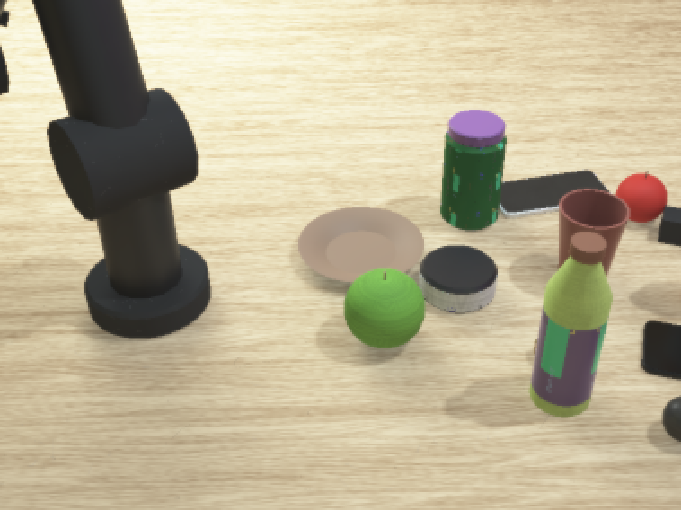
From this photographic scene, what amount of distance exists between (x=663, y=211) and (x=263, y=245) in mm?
482

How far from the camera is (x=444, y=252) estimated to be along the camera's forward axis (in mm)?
1005

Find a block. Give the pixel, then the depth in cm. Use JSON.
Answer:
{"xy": [676, 225], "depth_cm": 104.8}

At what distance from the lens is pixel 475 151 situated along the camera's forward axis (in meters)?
1.02

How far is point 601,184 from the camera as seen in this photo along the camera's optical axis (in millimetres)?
1157

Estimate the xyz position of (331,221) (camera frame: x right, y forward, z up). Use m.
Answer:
(-0.010, 1.091, 0.040)

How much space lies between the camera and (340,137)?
4.183 ft

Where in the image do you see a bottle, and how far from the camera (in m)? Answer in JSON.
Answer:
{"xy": [572, 329], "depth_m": 0.788}

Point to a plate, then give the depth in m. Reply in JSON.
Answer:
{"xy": [360, 243], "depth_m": 1.072}

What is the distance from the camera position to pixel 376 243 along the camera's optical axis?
3.514 feet

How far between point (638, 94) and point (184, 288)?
0.79 m

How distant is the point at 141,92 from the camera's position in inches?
33.40

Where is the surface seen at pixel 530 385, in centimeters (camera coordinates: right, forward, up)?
(18.6, 87.4, -12.7)

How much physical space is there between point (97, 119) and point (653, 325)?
23.54 inches

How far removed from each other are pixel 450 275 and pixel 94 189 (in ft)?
1.25

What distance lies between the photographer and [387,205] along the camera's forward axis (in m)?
1.14

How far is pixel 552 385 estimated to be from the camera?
2.745 ft
